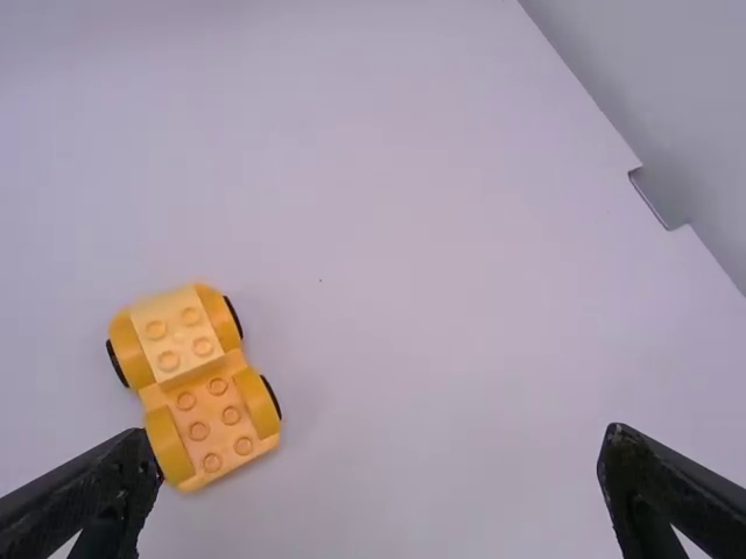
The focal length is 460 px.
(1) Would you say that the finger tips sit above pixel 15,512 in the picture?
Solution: yes
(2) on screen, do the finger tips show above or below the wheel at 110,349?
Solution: below
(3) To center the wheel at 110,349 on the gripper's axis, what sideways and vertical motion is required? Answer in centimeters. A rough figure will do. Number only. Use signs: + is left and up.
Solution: [+13, -5]
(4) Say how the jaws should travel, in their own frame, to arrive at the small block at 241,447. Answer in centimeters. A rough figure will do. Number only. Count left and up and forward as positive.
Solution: [+6, -9, +9]
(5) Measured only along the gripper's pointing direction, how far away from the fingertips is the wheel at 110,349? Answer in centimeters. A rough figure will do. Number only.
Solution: 11
